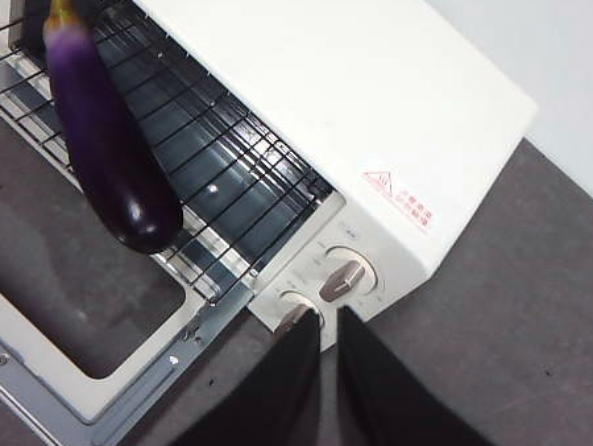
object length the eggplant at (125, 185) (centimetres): 16.6
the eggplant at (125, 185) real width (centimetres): 4.4
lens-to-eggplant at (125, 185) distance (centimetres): 36.0
